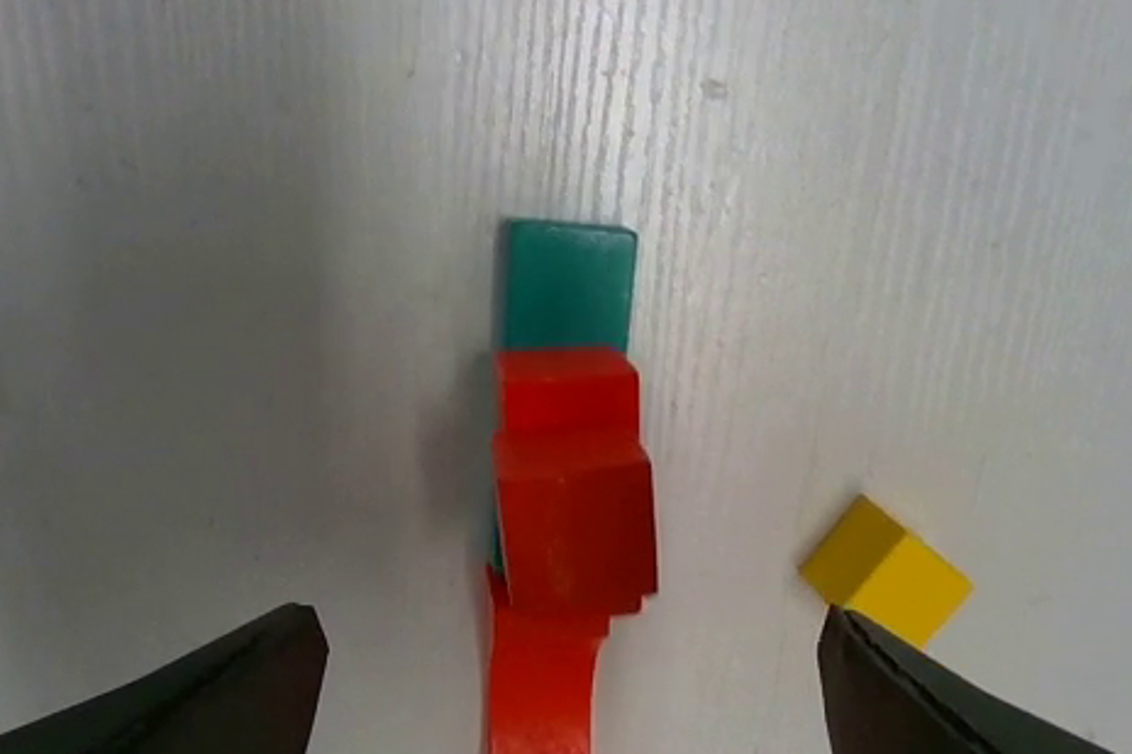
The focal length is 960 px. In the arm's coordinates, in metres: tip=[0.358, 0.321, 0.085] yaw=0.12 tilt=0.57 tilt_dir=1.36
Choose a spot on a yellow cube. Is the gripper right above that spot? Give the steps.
Yellow cube: at (872, 569)
Spot straight below the gripper: (559, 597)
Offset right in the image ≈ 0.076 m
Offset up in the image ≈ -0.017 m (as if seen from straight overhead; perspective puts the point's pixel above the landing spot)
Image right, in the arm's axes = (cos(yaw), sin(yaw)) = (cos(0.12), sin(0.12)) = (0.993, 0.120)
Image up, in the arm's axes = (-sin(yaw), cos(yaw)) = (-0.120, 0.993)
Move = offset right × image right + offset up × image up = 0.076 × (0.993, 0.120) + (-0.017) × (-0.120, 0.993) = (0.078, -0.008) m
New position = tip + move = (0.358, 0.321) + (0.078, -0.008) = (0.436, 0.313) m
Distance to move = √(0.078² + (-0.008)²) = 0.078 m
Lined up (within 0.02 m)? 0.078 ≥ 0.02, so no
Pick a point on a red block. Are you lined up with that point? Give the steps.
Red block: at (574, 489)
Spot straight below the gripper: (559, 597)
Offset right in the image ≈ 0.002 m
Offset up in the image ≈ 0.019 m
Image right, in the arm's axes = (cos(yaw), sin(yaw)) = (cos(0.12), sin(0.12)) = (0.993, 0.120)
Image up, in the arm's axes = (-sin(yaw), cos(yaw)) = (-0.120, 0.993)
Move = offset right × image right + offset up × image up = 0.002 × (0.993, 0.120) + 0.019 × (-0.120, 0.993) = (0.000, 0.019) m
New position = tip + move = (0.358, 0.321) + (0.000, 0.019) = (0.358, 0.340) m
Distance to move = √(0.000² + 0.019²) = 0.019 m
Lined up (within 0.02 m)? 0.019 < 0.02, so yes
